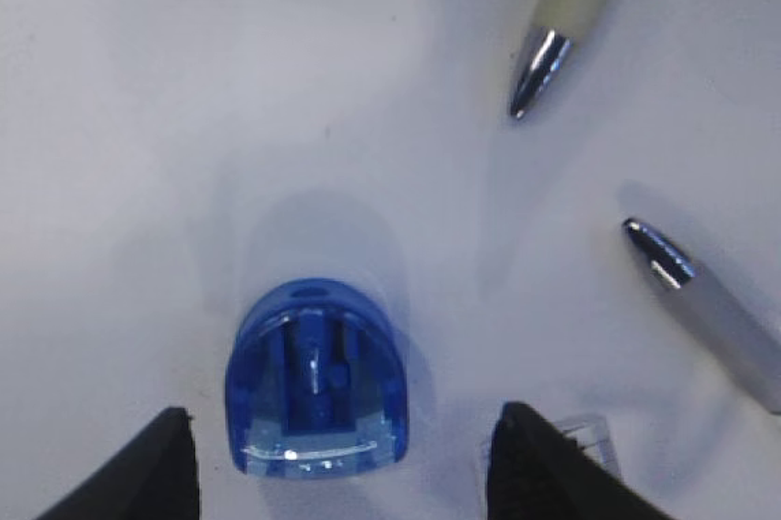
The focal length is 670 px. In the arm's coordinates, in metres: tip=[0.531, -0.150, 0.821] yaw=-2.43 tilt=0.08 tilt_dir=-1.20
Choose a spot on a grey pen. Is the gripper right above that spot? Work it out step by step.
Grey pen: at (746, 347)
Going straight down, the gripper lands at: (337, 393)
Error right in the image ≈ 0.086 m
Error up in the image ≈ 0.005 m
Image right, in the arm's axes = (cos(yaw), sin(yaw)) = (cos(-2.43), sin(-2.43)) = (-0.757, -0.653)
Image up, in the arm's axes = (-sin(yaw), cos(yaw)) = (0.653, -0.757)
Move = error right × image right + error up × image up = 0.086 × (-0.757, -0.653) + 0.005 × (0.653, -0.757) = (-0.062, -0.060) m
New position = tip + move = (0.531, -0.150) + (-0.062, -0.060) = (0.469, -0.210) m
Distance to move = √((-0.062)² + (-0.060)²) = 0.086 m
Lined up (within 0.02 m)? 0.086 ≥ 0.02, so no
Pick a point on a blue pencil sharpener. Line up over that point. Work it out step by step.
Blue pencil sharpener: at (314, 374)
Going straight down, the gripper lands at: (337, 393)
Error right in the image ≈ -0.005 m
Error up in the image ≈ 0.004 m
Image right, in the arm's axes = (cos(yaw), sin(yaw)) = (cos(-2.43), sin(-2.43)) = (-0.757, -0.653)
Image up, in the arm's axes = (-sin(yaw), cos(yaw)) = (0.653, -0.757)
Move = error right × image right + error up × image up = -0.005 × (-0.757, -0.653) + 0.004 × (0.653, -0.757) = (0.006, 0.000) m
New position = tip + move = (0.531, -0.150) + (0.006, 0.000) = (0.537, -0.150) m
Distance to move = √(0.006² + 0.000²) = 0.006 m
Lined up already (within 0.02 m)? 0.006 < 0.02, so yes
